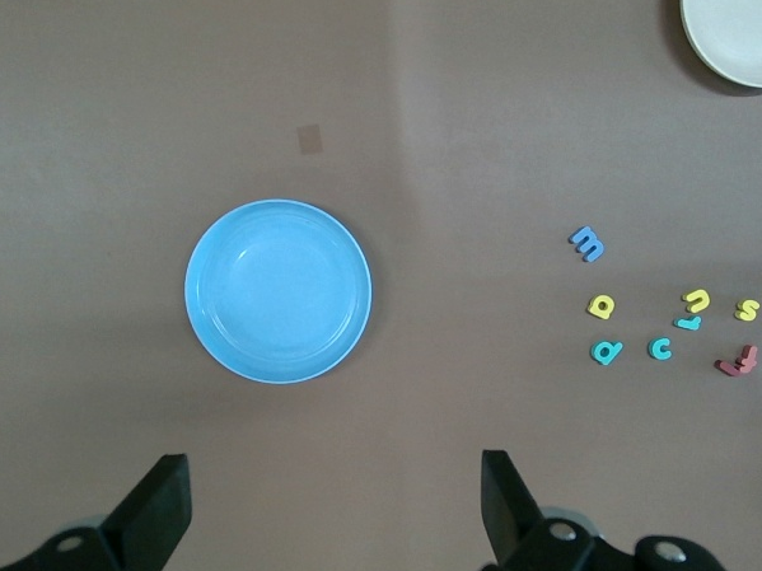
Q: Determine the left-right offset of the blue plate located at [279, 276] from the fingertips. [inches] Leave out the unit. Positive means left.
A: 3.5
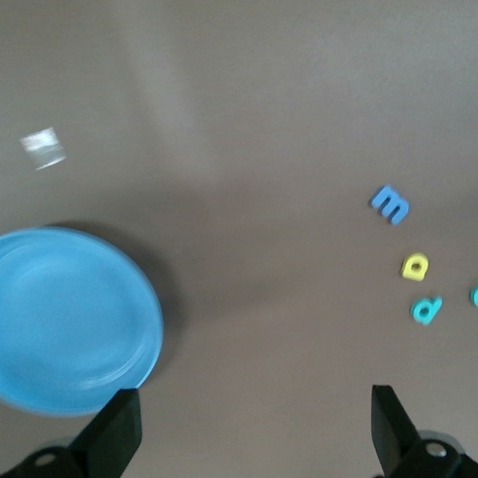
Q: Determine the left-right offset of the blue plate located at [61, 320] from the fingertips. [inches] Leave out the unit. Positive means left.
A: 8.5
